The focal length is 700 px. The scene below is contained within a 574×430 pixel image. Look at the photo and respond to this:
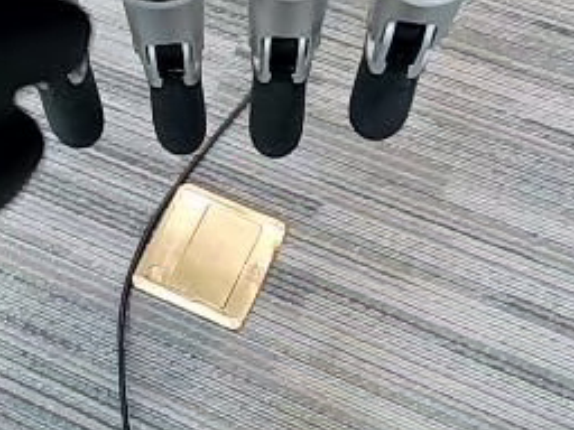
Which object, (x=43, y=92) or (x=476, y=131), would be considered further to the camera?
(x=476, y=131)

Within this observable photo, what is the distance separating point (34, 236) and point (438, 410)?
0.375 m

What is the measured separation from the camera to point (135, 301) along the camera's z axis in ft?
1.965

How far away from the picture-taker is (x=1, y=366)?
22.62 inches

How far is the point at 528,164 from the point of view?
646 millimetres

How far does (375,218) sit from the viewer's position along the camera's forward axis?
24.78 inches

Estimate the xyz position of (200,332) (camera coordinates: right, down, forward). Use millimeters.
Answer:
(-74, 101, 592)

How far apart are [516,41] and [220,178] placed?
0.297 m

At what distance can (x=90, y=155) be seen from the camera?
25.06 inches

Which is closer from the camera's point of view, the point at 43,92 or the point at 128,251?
the point at 43,92

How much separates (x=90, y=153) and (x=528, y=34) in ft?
1.349

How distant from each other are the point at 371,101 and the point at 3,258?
504 millimetres

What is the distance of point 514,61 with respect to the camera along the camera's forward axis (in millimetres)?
681

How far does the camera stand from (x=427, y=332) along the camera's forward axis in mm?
594

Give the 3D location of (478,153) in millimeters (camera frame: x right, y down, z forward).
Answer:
(166, -52, 650)

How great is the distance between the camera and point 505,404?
1.883 ft
